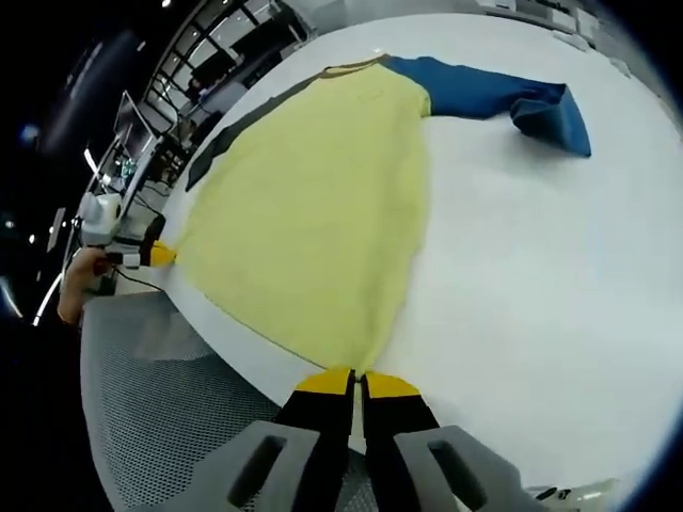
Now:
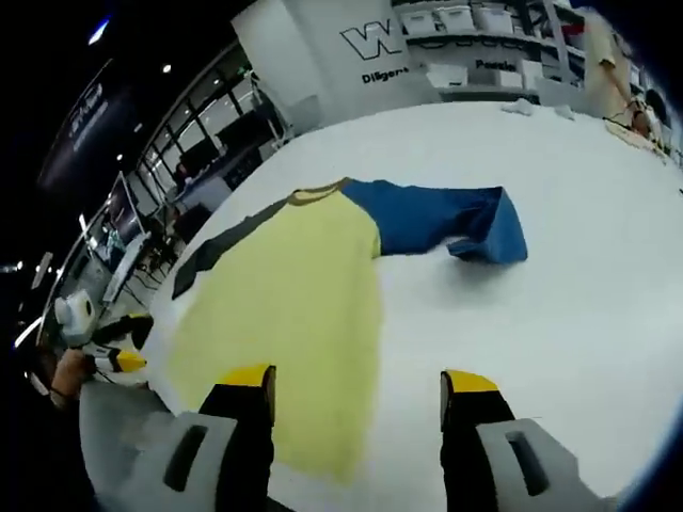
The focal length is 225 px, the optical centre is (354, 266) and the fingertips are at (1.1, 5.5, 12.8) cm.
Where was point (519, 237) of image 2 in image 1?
[584, 131]
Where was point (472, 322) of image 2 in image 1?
[537, 199]
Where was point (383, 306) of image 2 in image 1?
[432, 161]
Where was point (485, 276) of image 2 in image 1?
[548, 157]
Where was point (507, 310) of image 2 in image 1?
[574, 195]
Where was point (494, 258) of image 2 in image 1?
[563, 136]
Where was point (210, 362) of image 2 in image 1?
[225, 241]
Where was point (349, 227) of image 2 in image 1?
[391, 91]
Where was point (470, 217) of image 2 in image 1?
[531, 95]
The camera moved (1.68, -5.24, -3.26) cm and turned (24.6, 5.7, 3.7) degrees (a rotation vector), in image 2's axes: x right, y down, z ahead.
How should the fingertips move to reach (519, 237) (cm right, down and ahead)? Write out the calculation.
Match in image 1: (584, 131)
Lens distortion: too large to triangulate
Depth ~ 19.8 cm
Right of the camera ~ 18.2 cm
Down from the camera ~ -3.2 cm
From the fingertips = (right, down, depth) - fingertips = (18.2, -3.2, 19.8) - (1.1, 5.5, 12.8) = (17.1, -8.7, 7.0) cm
Between the fingers? no
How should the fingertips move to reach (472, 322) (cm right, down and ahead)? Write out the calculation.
Match in image 1: (537, 199)
Lens distortion: too large to triangulate
Depth ~ 17.7 cm
Right of the camera ~ 10.5 cm
Down from the camera ~ 5.0 cm
From the fingertips = (right, down, depth) - fingertips = (10.5, 5.0, 17.7) - (1.1, 5.5, 12.8) = (9.4, -0.5, 4.9) cm
Between the fingers? no
